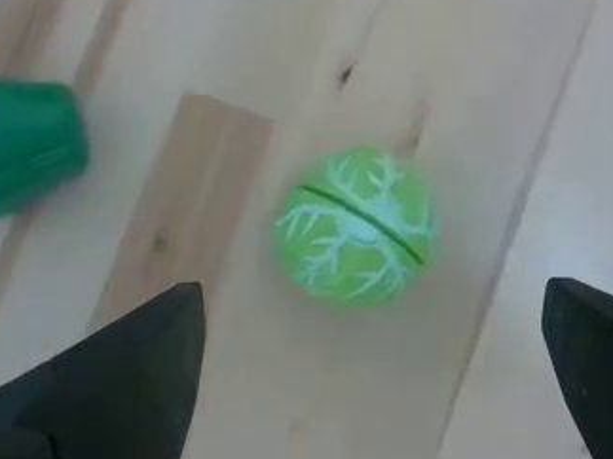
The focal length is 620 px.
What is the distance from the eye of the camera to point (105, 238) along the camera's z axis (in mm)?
230

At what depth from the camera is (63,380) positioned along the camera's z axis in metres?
0.070

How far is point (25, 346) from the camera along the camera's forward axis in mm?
230

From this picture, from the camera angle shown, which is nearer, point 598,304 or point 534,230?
point 598,304

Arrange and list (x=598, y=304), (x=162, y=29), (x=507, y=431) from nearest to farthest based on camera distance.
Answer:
(x=598, y=304) → (x=507, y=431) → (x=162, y=29)

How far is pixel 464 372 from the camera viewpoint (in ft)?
0.699

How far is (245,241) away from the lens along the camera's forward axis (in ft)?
0.738

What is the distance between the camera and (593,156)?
214 mm

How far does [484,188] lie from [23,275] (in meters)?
0.172

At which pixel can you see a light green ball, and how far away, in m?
(353, 224), 0.179 m

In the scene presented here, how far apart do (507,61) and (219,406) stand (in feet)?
0.529

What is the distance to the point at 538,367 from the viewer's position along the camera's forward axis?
210 mm

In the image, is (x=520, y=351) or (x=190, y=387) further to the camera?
(x=520, y=351)

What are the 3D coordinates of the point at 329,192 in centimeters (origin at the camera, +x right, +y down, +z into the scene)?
(0.7, -1.1, 18.3)

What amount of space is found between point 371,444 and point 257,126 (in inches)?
4.71

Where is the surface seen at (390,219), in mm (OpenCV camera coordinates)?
(24, -3, 180)

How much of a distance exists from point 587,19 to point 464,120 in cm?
5.8

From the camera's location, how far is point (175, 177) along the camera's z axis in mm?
229
